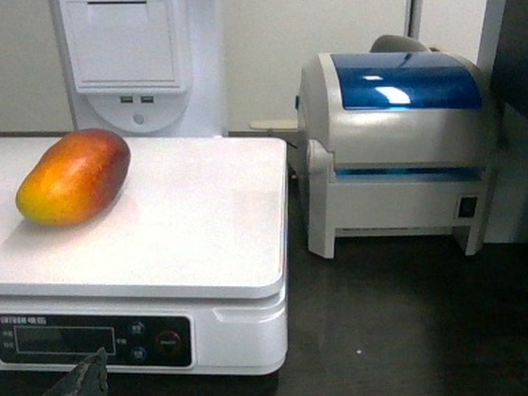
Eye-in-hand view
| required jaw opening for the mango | 0.06 metres |
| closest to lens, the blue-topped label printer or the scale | the scale |
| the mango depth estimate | 0.39 metres |
